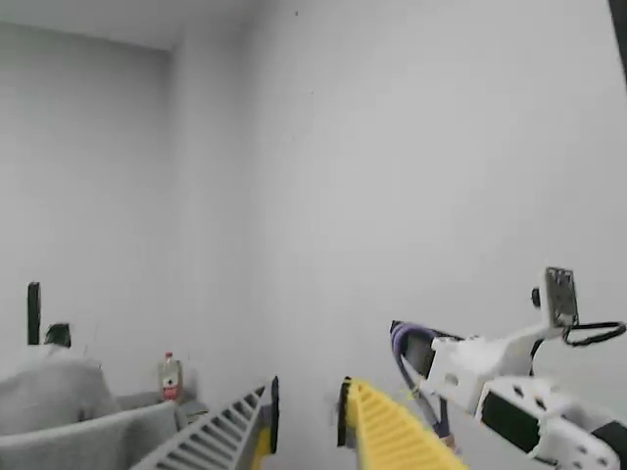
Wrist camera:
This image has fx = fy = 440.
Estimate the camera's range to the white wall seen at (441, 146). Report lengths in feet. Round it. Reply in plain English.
About 4 ft from the camera.

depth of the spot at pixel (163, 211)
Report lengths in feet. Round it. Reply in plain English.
Looks like 7 ft.

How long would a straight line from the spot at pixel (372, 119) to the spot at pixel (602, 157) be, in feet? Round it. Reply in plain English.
Around 2 ft.

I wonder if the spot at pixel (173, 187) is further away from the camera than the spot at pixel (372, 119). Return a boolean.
true

